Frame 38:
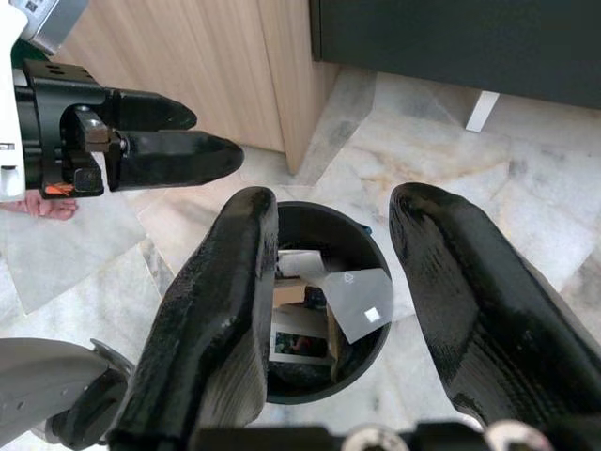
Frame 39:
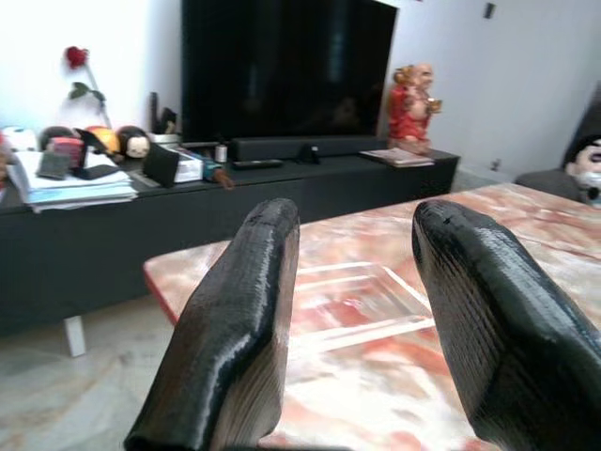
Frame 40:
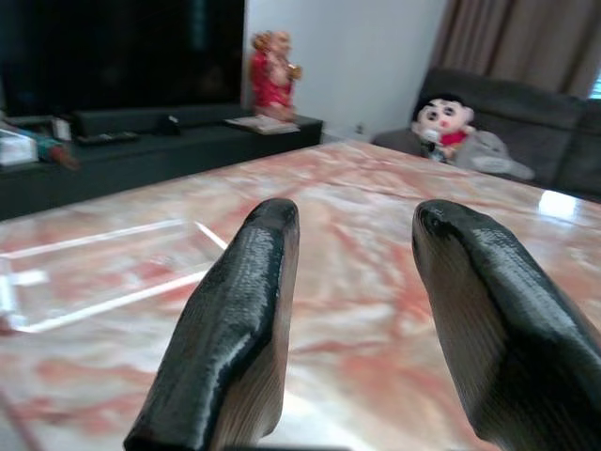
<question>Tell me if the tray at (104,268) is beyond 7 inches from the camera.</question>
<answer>Yes</answer>
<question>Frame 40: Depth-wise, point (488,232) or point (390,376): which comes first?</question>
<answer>Point (488,232)</answer>
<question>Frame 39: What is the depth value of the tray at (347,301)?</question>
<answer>14.3 inches</answer>
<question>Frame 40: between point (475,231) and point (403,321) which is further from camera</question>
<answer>Point (403,321)</answer>
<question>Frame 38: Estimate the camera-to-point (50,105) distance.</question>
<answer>6.1 inches</answer>
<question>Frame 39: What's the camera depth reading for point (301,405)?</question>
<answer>9.9 inches</answer>
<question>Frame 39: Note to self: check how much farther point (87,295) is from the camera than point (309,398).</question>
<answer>28.0 inches</answer>
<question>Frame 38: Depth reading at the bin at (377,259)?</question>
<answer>22.1 inches</answer>
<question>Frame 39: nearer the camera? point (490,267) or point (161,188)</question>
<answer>Point (490,267)</answer>
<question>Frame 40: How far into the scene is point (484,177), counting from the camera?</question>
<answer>31.1 inches</answer>
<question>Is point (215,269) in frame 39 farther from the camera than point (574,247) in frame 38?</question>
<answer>No</answer>
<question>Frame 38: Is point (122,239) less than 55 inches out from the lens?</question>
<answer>Yes</answer>
